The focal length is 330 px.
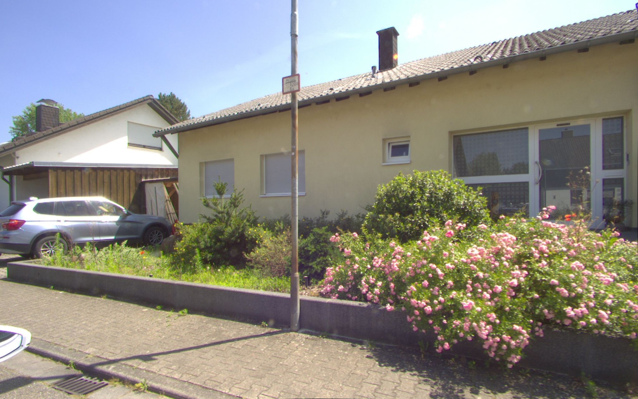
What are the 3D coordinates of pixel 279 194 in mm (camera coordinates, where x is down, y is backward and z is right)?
(-336, -9759, -1199)

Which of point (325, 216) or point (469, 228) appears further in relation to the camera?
point (325, 216)

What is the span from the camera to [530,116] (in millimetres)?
6309

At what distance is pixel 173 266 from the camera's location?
23.8 feet

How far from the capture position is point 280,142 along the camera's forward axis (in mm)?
9495

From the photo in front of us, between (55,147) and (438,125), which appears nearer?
(438,125)

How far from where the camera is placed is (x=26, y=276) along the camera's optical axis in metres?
6.61

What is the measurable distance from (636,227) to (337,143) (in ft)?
19.8

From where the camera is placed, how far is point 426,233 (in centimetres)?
439

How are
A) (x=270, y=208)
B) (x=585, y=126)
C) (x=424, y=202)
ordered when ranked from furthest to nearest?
1. (x=270, y=208)
2. (x=585, y=126)
3. (x=424, y=202)

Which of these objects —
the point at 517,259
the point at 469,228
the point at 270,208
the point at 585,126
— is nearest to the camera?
the point at 517,259

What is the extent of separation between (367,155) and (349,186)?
0.88 metres

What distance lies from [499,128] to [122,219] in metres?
10.6

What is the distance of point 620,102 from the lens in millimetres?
5627

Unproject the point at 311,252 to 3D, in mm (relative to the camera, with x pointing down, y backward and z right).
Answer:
(781, -5605, -142)

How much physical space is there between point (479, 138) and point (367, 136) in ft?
8.24

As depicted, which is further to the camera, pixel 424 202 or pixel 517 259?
pixel 424 202

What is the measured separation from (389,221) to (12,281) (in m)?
7.46

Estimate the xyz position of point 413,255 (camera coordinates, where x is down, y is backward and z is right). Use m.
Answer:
(0.56, -3.83, 1.11)

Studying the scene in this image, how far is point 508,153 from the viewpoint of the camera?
689 centimetres

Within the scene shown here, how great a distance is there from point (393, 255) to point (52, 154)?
52.6 ft

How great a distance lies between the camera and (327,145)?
8.66 meters

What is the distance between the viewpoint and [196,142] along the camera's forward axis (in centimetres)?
1148
